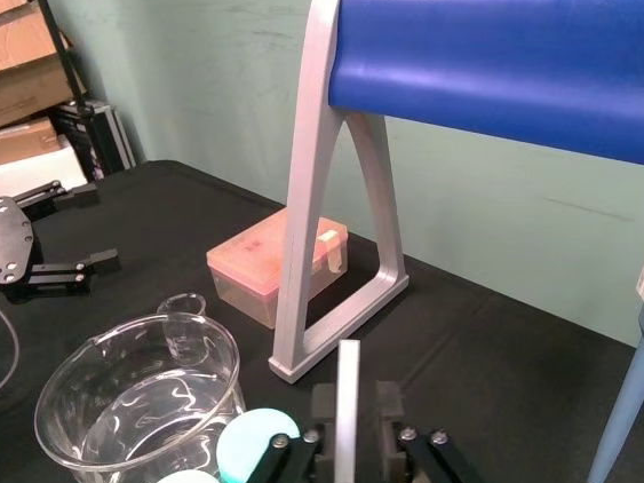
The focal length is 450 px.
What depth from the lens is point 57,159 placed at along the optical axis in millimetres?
1465

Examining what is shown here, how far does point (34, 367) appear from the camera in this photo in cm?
39.3

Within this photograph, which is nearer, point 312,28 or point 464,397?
point 312,28

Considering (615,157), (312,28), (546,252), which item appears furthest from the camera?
(546,252)

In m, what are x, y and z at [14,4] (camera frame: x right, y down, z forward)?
(-0.942, -0.727, 1.380)

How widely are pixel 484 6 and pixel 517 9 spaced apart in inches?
0.63

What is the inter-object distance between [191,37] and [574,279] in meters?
0.955

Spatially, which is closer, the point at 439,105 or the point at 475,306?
the point at 439,105

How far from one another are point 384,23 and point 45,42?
1568 mm

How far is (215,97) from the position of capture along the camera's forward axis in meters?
1.102

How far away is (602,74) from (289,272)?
215mm

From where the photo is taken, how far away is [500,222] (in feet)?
2.280

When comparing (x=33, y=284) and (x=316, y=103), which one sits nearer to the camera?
(x=316, y=103)

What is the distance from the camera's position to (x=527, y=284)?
709 mm

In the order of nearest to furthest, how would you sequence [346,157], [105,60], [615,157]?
[615,157]
[346,157]
[105,60]

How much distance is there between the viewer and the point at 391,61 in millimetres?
246

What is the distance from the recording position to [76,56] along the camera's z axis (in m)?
1.603

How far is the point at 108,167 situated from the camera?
1.087m

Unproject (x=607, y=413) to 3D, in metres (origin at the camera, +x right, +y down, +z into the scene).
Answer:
(0.201, 0.121, 0.310)

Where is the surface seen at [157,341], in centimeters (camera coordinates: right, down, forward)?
(-9.6, 5.8, 26.2)

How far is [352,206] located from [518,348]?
0.586 m

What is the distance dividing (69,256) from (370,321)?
1.235ft

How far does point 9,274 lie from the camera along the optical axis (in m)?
0.306
